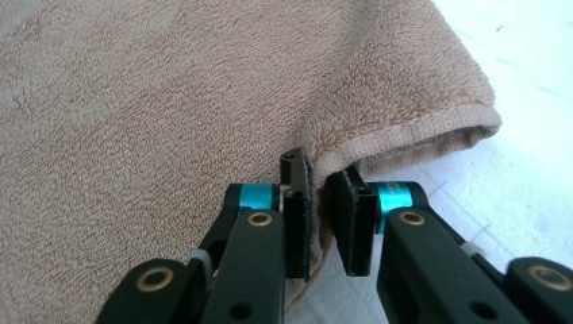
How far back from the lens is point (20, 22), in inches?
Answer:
6.6 inches
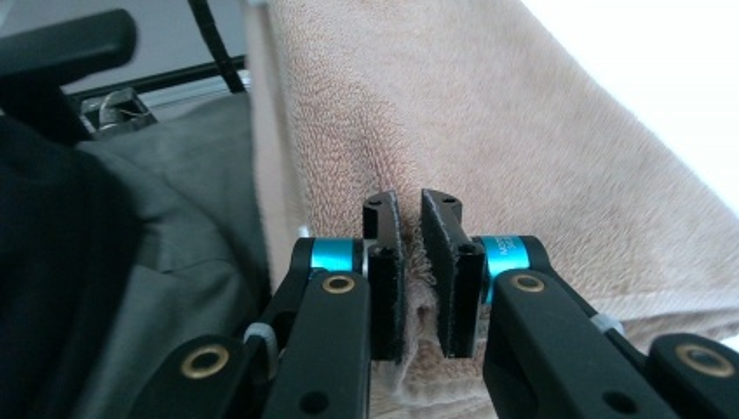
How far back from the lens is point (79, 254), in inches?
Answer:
9.2 inches
